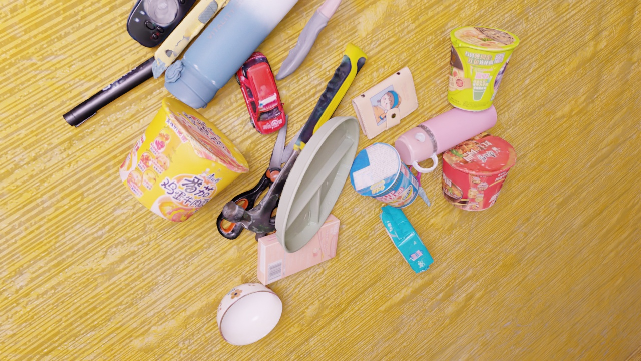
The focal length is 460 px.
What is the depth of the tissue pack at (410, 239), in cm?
90.2
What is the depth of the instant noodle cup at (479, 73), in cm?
80.2
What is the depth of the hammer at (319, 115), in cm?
70.9
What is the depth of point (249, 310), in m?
0.765
